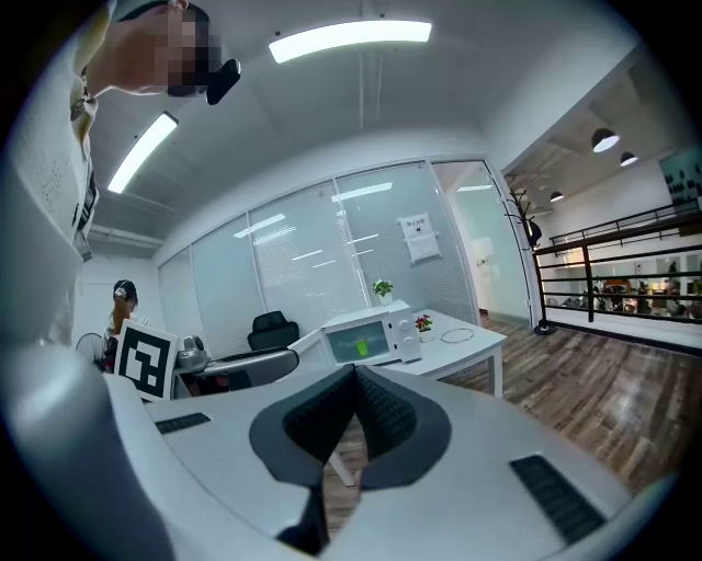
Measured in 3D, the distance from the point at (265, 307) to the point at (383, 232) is 1.53 metres.
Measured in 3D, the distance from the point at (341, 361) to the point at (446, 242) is 1.59 metres.
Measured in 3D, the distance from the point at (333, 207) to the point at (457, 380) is 2.25 metres.
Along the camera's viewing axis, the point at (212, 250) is 1.80 metres out.
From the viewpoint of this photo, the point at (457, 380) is 1.35 metres away.
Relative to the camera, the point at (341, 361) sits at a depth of 0.82 metres.
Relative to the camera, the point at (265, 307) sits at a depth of 1.73 metres.
